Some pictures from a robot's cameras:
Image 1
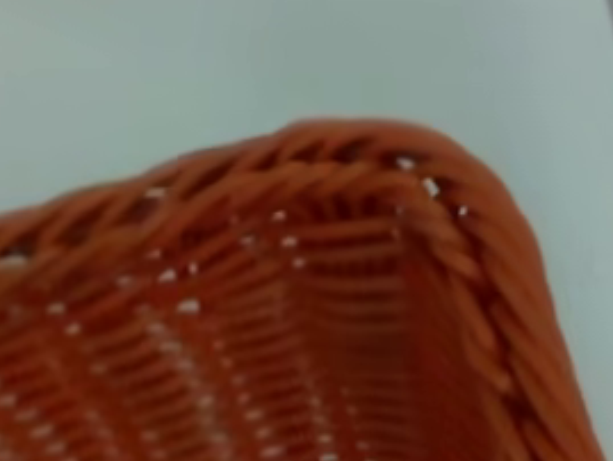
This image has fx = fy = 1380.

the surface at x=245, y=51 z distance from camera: 438 mm
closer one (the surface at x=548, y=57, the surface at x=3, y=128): the surface at x=3, y=128
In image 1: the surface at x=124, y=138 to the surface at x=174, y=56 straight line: 37 mm
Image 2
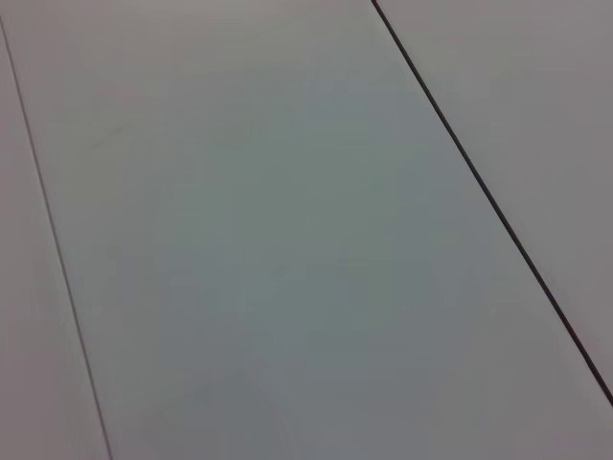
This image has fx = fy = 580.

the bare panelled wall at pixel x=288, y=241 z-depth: 451 mm
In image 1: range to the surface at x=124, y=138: 407 mm
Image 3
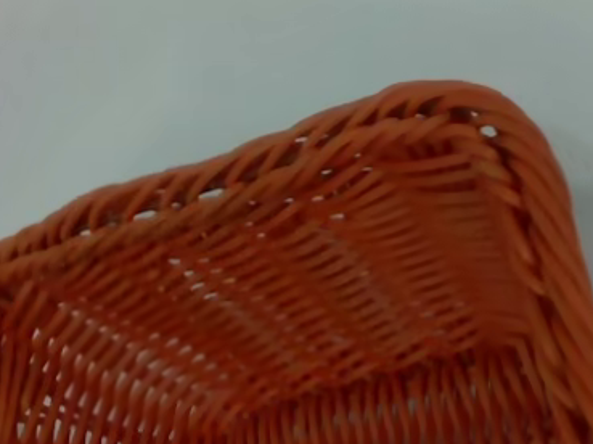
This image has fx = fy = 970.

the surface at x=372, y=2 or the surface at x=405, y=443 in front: the surface at x=405, y=443
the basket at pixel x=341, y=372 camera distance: 313 mm
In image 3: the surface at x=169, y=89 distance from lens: 444 mm
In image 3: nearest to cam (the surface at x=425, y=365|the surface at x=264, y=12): the surface at x=425, y=365
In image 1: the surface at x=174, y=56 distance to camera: 430 mm
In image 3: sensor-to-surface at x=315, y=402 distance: 317 mm
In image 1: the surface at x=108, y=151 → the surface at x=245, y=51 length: 62 mm
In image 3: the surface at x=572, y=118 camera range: 335 mm
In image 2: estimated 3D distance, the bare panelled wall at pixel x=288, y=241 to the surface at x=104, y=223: 157 mm
